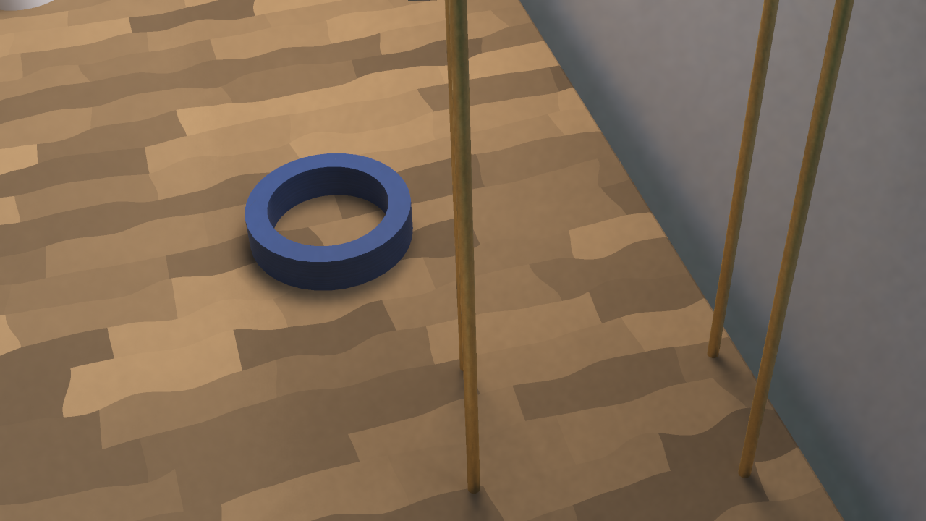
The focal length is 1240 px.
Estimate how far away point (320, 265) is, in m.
0.74
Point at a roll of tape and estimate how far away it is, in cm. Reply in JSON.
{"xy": [331, 259], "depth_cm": 74.2}
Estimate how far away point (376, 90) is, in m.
0.91
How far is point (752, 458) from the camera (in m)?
0.64
